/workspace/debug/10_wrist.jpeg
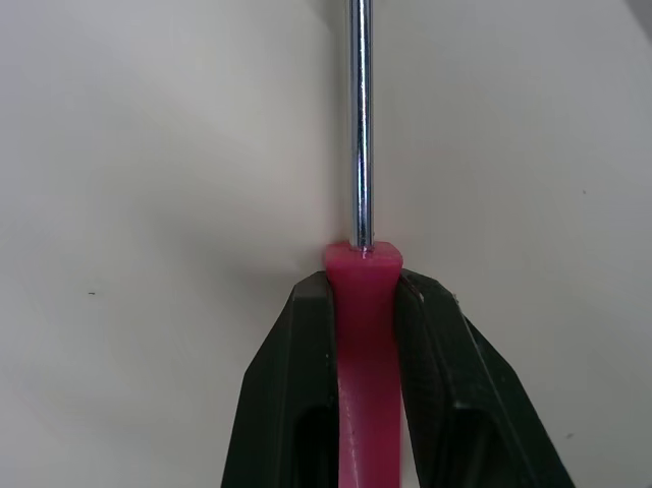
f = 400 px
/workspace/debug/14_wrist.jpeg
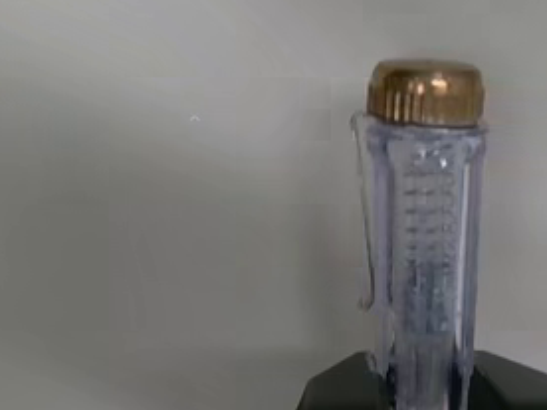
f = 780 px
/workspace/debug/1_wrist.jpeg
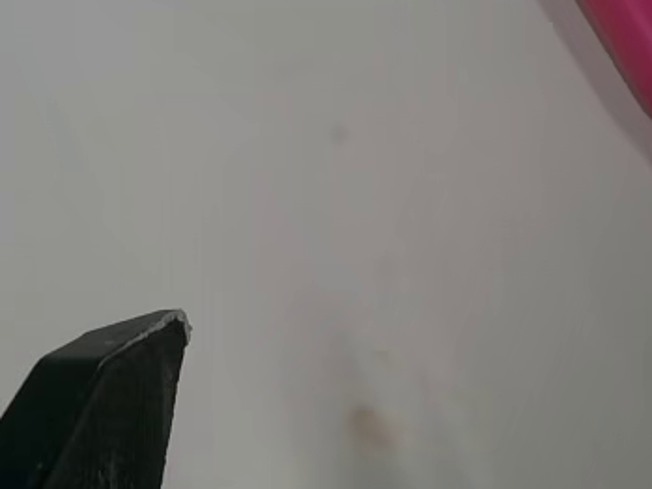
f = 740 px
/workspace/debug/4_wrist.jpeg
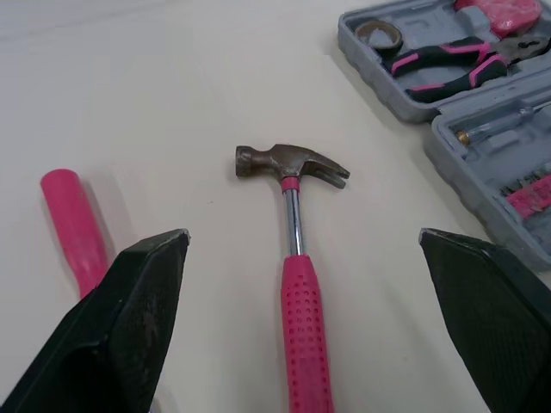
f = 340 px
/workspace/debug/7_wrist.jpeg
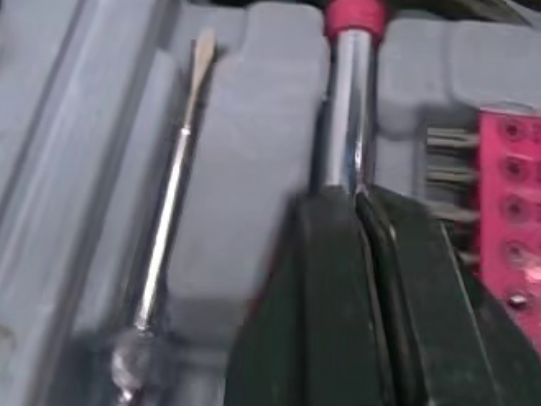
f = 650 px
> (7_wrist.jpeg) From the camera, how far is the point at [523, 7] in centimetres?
About 12.4 centimeters
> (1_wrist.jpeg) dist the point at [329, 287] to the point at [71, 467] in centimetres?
About 12.9 centimeters
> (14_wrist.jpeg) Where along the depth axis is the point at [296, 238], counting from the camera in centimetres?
About 10.2 centimeters
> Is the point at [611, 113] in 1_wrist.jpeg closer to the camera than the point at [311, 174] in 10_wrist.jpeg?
No
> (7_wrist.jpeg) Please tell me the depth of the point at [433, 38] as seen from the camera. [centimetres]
About 12.1 centimeters
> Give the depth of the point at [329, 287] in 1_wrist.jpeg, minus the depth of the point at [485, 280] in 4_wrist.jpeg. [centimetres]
12.1 centimeters
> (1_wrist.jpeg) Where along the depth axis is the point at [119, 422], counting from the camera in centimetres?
About 7.6 centimeters
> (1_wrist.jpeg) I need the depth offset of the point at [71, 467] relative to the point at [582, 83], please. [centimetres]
About -12.9 centimeters
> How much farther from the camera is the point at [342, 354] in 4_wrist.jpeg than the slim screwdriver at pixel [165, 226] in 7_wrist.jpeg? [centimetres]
6.8 centimeters
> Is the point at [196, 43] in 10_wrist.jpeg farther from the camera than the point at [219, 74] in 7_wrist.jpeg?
No
